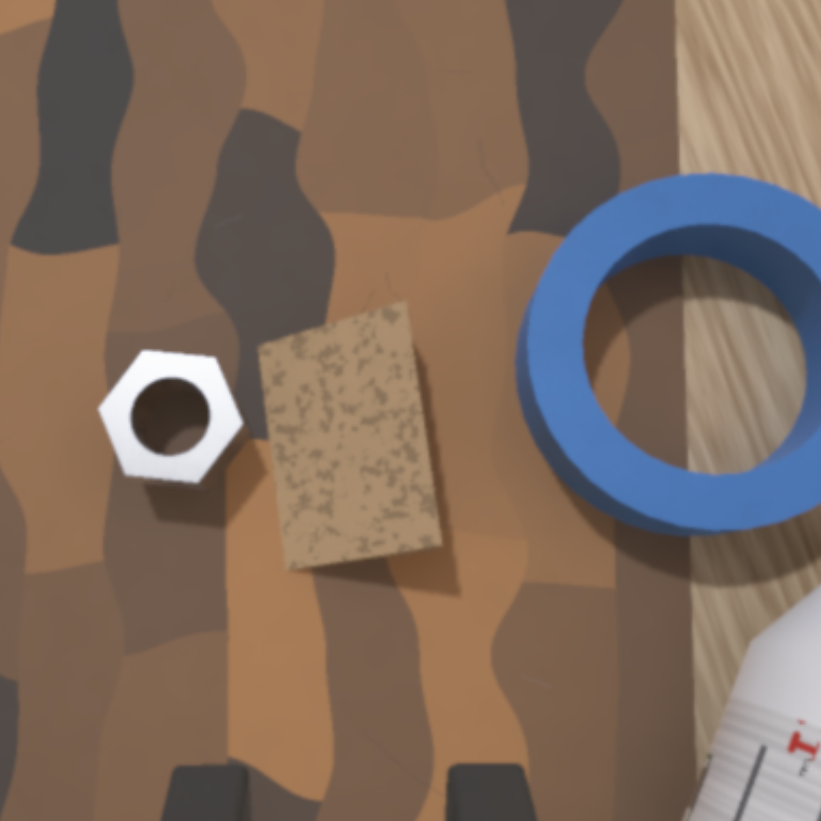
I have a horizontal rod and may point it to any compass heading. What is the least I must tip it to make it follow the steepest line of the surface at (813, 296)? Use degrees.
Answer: approx. 90 deg
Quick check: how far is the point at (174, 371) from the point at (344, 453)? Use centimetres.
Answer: approx. 5.8 cm
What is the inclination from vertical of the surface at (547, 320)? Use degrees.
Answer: approx. 90 deg
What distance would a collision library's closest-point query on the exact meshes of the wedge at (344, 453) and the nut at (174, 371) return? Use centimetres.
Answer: approx. 0.6 cm
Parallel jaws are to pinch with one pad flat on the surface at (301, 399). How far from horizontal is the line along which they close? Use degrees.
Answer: approx. 63 deg
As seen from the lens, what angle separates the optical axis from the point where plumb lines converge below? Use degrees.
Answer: approx. 12 deg
